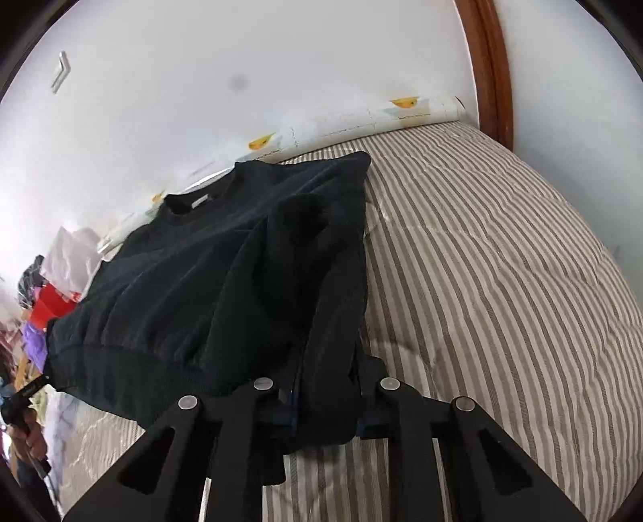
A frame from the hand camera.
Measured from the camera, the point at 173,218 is 34.1 cm away.
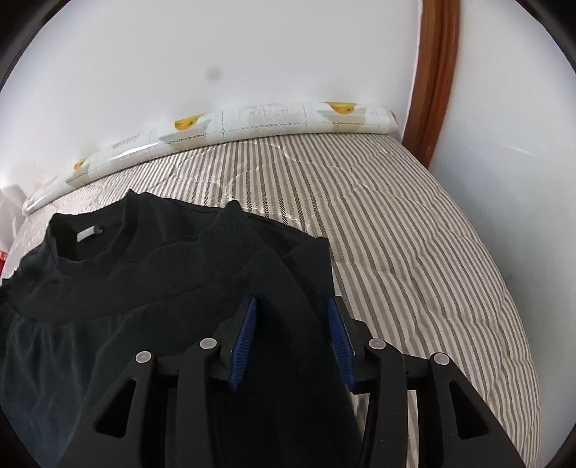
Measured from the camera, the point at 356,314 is 14.2 cm away.
